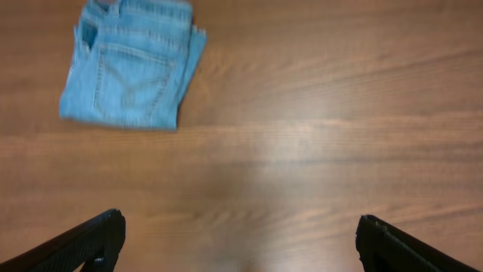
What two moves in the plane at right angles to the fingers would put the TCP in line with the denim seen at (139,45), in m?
0.185 left, 0.026 up
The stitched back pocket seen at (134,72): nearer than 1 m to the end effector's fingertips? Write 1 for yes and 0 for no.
1
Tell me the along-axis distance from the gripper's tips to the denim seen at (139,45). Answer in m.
0.396
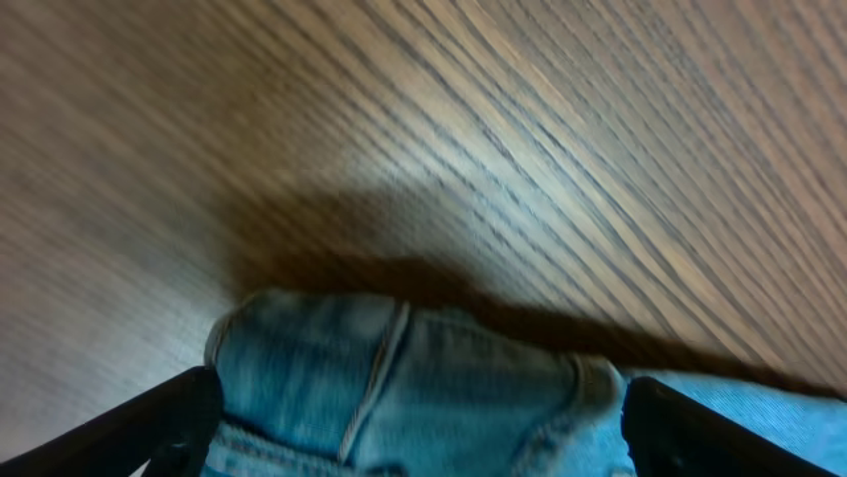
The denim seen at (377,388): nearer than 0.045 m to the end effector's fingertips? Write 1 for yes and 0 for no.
1
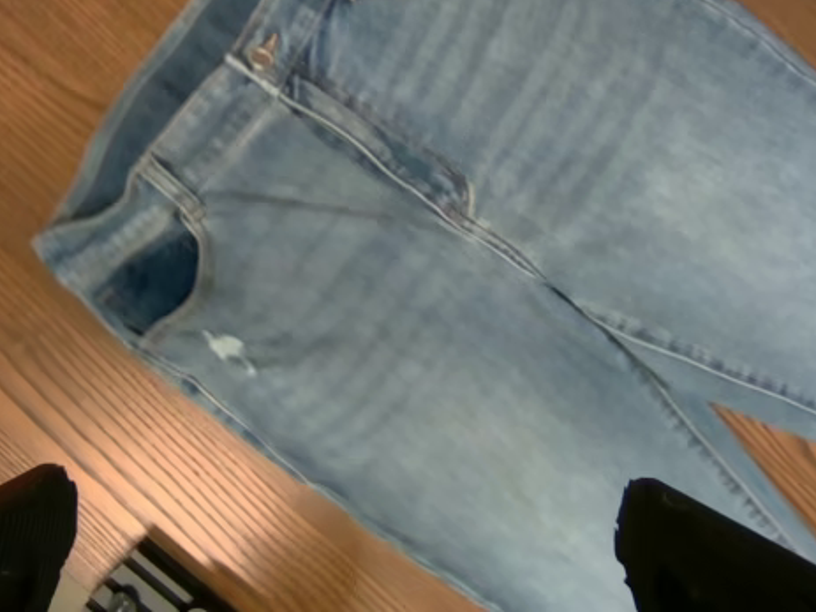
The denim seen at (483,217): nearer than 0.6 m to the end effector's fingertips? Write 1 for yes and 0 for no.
1
